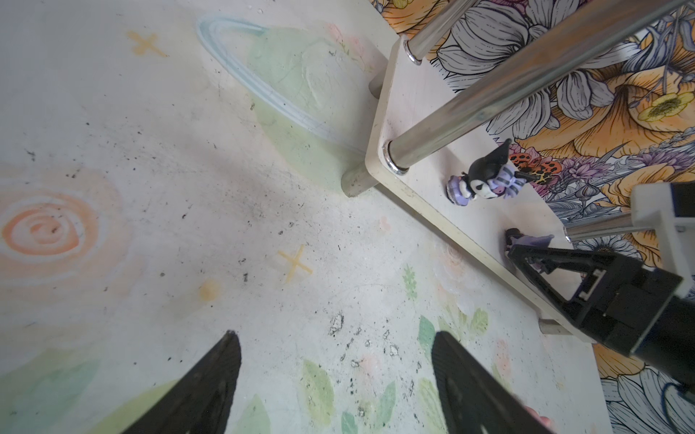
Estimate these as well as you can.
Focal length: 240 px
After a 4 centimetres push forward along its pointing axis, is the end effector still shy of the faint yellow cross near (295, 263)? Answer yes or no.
yes
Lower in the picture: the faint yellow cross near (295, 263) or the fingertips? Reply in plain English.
The fingertips are lower in the picture.
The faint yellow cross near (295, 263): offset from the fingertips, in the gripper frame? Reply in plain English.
Go 3.3 centimetres left, 3.7 centimetres down and 9.7 centimetres forward.
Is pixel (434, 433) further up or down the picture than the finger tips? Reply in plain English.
Pixel (434, 433) is further down in the picture.
